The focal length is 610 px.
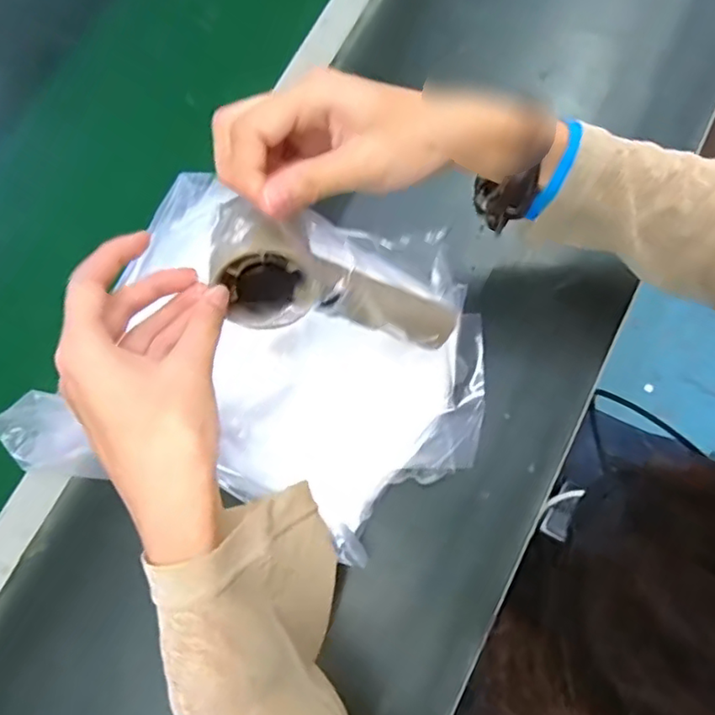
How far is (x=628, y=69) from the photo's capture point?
512mm

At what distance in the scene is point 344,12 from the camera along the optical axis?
1.725 ft

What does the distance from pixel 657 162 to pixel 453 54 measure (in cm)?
24.5

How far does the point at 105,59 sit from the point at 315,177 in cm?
35.1

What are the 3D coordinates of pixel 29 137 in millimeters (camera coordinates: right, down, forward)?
(-281, -189, 520)

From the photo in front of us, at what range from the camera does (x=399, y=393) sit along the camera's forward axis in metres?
0.45

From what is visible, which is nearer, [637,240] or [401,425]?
[637,240]

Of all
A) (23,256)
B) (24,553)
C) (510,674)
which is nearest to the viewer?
(510,674)

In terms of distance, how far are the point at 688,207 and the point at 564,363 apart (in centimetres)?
15.4

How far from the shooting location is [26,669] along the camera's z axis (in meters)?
0.40

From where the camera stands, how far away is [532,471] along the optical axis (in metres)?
0.44

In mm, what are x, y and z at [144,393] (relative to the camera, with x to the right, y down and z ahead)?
(-94, 16, 270)

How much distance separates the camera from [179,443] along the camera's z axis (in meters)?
0.26

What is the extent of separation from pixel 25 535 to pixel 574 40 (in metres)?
0.58

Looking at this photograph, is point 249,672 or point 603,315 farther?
point 603,315

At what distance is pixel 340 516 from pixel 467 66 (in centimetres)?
38.1

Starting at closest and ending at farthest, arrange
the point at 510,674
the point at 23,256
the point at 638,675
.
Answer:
the point at 638,675 < the point at 510,674 < the point at 23,256

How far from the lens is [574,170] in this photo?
33.0 centimetres

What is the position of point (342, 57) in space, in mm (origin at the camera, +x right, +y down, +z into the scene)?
(-12, -254, 512)

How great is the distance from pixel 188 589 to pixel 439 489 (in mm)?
221

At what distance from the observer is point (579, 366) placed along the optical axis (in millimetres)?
462

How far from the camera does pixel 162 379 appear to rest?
27.7cm

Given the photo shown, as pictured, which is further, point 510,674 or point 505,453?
point 505,453
